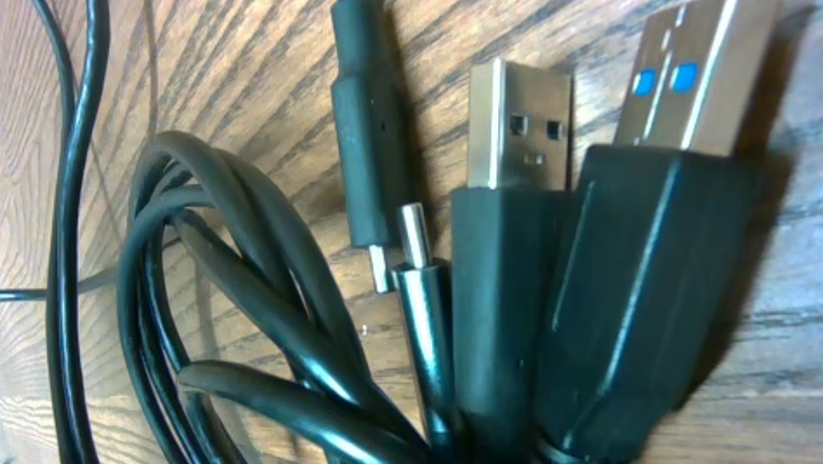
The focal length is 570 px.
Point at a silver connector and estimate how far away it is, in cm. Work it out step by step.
Location: (705, 39)
Edge pixels: (638, 56), (752, 86)
Apparent size = √((752 - 638)² + (86 - 56)²) = 118 px
Real size ≈ 1.0 cm
Depth = focal length · real size / apparent size = 570 · 1.0 / 118 = 4.8 cm
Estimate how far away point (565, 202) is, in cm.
6.2
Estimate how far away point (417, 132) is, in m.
0.082
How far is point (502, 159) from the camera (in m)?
0.060
